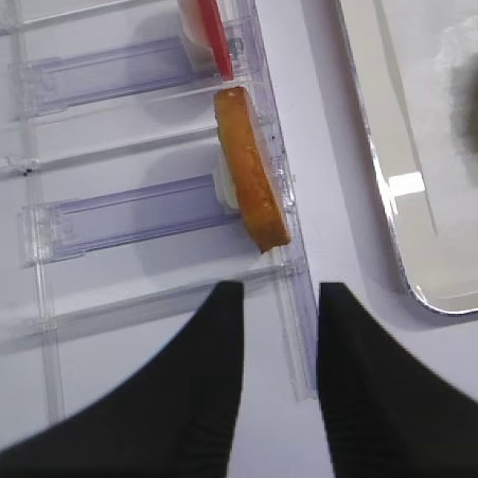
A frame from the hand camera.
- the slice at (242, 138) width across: 0.8 inches.
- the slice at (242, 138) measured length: 3.5 inches.
